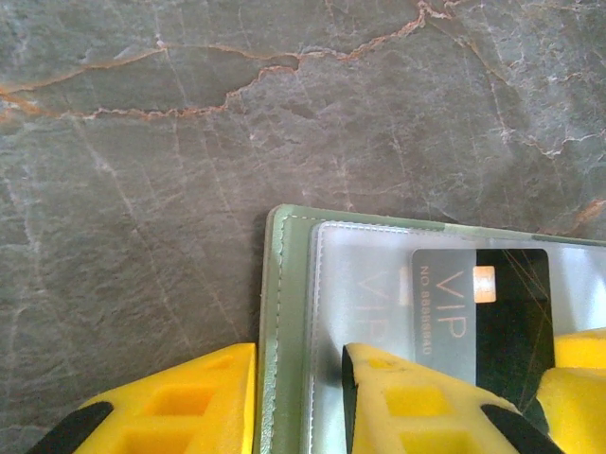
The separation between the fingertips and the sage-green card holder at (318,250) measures one inch.
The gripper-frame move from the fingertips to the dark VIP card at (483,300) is two inches right, zero inches up and one inch forward.
